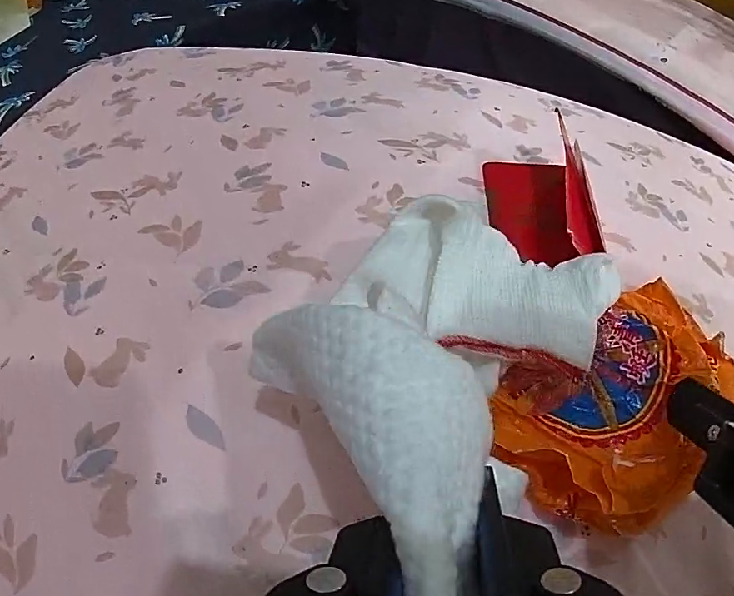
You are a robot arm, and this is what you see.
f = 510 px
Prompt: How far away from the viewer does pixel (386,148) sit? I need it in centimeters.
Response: Around 27.6 centimeters

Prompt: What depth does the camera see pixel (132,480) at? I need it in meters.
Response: Around 0.152 meters

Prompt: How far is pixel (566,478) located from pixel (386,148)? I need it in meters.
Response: Around 0.199 meters

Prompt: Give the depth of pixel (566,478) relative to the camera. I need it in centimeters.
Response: Around 14.2 centimeters

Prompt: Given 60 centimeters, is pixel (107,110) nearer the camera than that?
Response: Yes

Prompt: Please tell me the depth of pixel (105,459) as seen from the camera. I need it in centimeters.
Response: Around 15.6 centimeters

